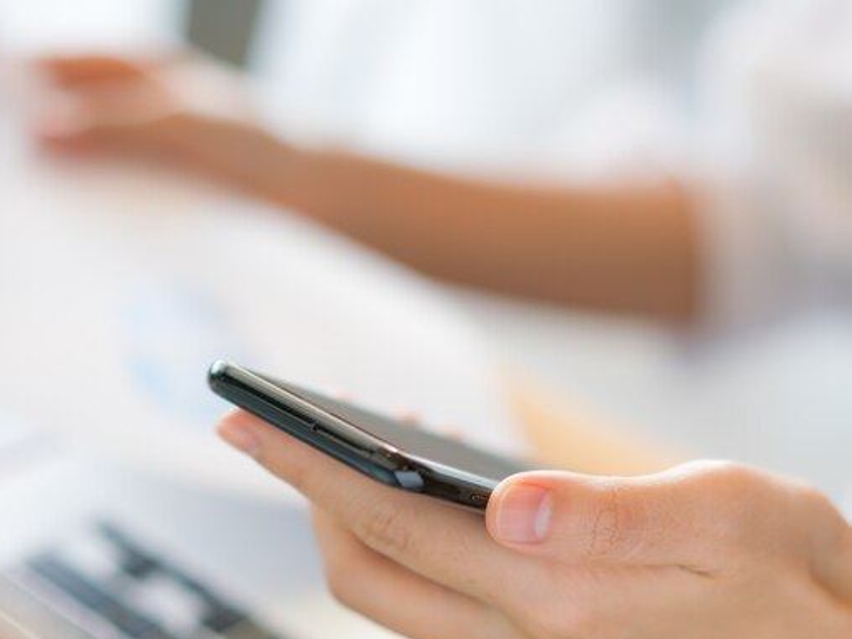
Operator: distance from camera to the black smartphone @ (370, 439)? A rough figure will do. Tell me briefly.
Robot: Roughly 46 cm.
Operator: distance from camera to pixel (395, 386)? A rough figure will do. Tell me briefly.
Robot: Roughly 79 cm.
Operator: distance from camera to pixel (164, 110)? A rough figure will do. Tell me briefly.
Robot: Roughly 94 cm.
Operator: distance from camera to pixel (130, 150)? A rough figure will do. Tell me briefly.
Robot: Roughly 92 cm.
